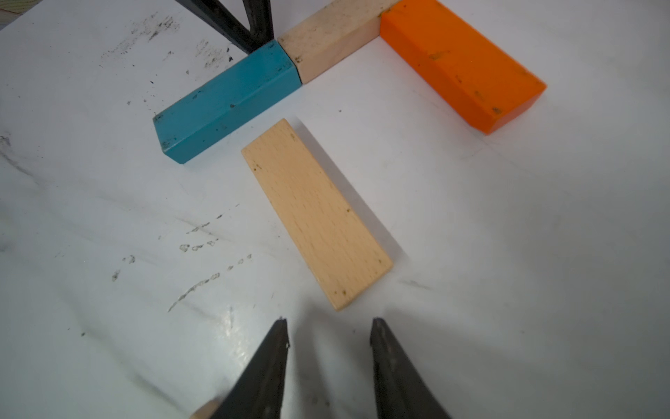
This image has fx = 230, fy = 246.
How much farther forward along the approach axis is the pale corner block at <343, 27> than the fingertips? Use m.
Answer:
0.104 m
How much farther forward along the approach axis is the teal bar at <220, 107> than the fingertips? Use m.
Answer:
0.080 m
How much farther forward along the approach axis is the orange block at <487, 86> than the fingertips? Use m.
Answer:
0.059 m
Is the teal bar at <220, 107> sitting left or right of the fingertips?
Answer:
left
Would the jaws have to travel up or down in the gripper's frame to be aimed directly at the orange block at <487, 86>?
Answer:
up
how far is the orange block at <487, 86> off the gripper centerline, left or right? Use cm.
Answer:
right: 7.5 cm
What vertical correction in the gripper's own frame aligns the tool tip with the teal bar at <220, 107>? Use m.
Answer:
up: 0.073 m
